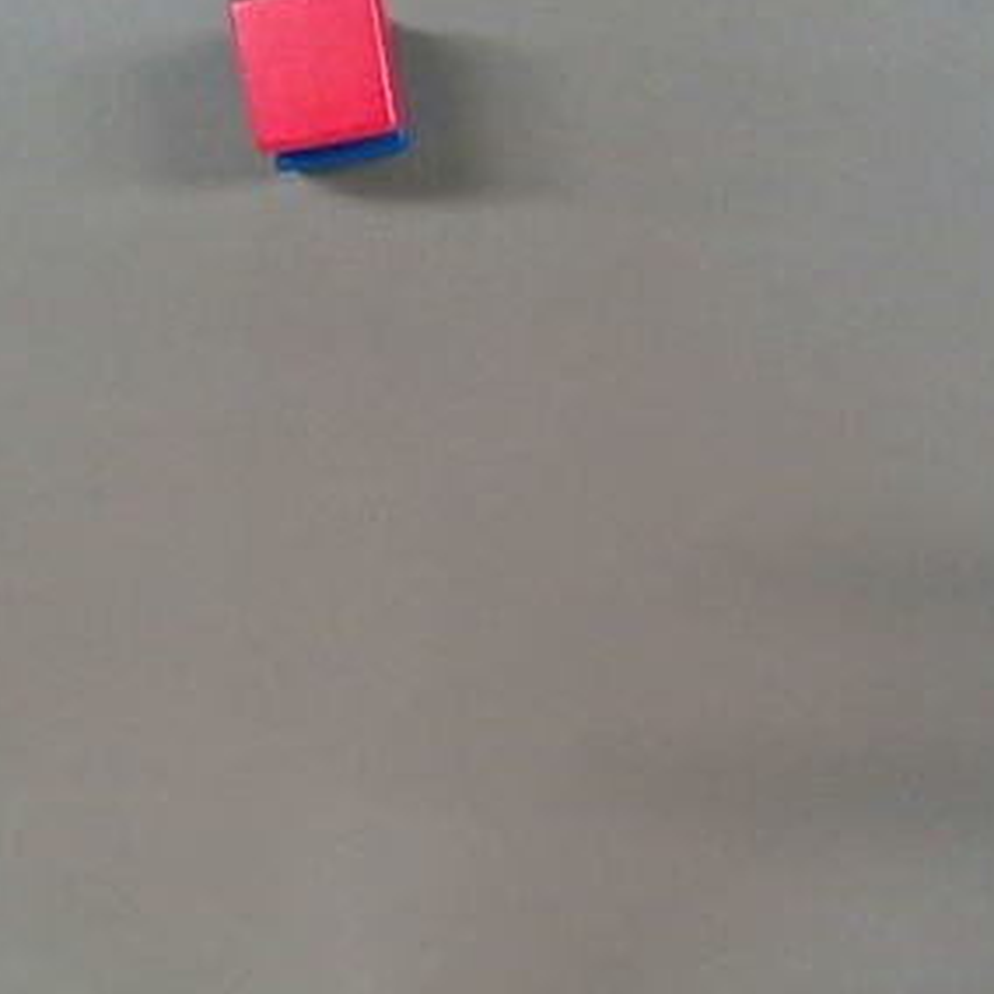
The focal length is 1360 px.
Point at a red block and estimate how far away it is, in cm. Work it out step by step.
Position in the image: (316, 57)
Endpoints: (243, 78), (391, 50)
Apparent size = sqrt((391 - 243)^2 + (78 - 50)^2) = 151 px
Real size ≈ 5.2 cm
Distance from the camera = focal length * real size / apparent size = 1360 * 5.2 / 151 = 46.8 cm
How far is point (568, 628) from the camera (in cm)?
61.5
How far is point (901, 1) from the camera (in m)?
0.520
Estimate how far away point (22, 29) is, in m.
0.532
